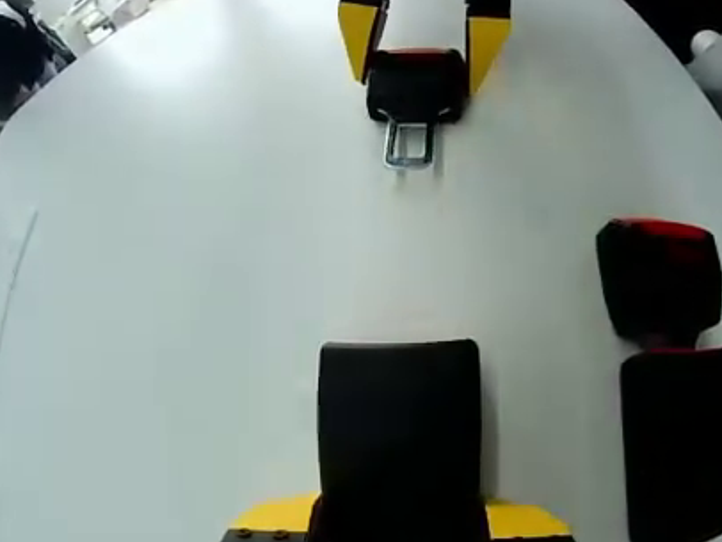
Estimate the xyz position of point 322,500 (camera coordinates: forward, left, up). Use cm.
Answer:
(9.3, 1.2, -6.5)

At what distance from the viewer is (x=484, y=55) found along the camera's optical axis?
161mm

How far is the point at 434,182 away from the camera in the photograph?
0.567 feet

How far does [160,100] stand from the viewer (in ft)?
0.864

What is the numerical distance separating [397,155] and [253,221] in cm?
7.9

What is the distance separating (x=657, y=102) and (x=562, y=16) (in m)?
0.114

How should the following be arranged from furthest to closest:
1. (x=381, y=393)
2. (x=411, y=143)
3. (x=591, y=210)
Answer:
(x=411, y=143)
(x=591, y=210)
(x=381, y=393)

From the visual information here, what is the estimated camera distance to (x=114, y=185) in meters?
0.229

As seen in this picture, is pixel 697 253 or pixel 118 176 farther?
pixel 118 176

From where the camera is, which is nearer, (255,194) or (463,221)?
(463,221)

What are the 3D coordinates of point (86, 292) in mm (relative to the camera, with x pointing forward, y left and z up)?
(194, 176, -7)

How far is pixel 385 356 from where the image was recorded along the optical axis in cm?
10.5

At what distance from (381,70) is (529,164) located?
0.293 ft

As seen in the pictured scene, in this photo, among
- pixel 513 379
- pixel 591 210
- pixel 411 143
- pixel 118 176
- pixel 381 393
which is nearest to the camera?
pixel 381 393

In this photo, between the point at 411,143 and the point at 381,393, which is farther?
the point at 411,143

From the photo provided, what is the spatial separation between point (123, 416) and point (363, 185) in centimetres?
16.9

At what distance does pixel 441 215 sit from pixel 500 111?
0.080 meters

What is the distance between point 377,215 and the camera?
0.170 m

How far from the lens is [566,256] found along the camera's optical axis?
146mm

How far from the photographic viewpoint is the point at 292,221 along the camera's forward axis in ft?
0.585

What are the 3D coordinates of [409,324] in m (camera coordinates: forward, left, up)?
(0.147, -0.019, -0.021)

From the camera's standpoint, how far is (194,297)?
0.173 metres

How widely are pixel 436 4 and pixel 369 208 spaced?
21.6 cm
